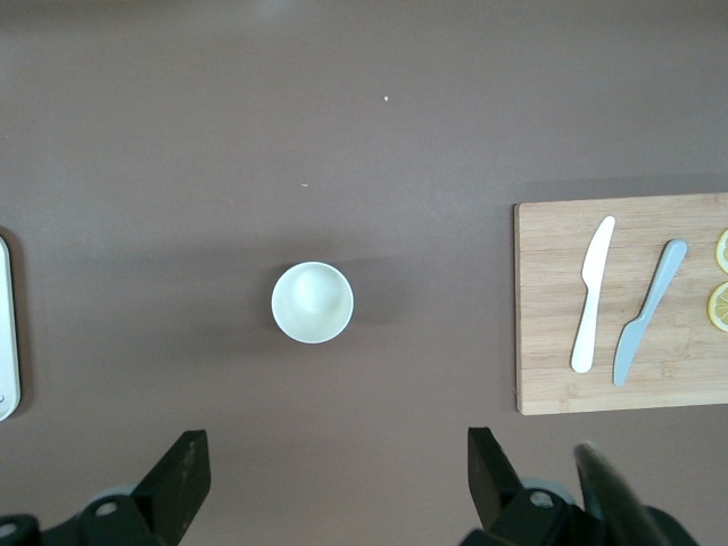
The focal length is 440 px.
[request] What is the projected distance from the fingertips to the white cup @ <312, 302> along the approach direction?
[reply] 328 millimeters
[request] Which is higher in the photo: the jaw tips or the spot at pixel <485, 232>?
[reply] The spot at pixel <485, 232>
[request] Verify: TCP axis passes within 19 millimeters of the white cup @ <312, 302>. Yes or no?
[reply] No
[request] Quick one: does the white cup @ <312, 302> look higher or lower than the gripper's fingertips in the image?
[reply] Higher
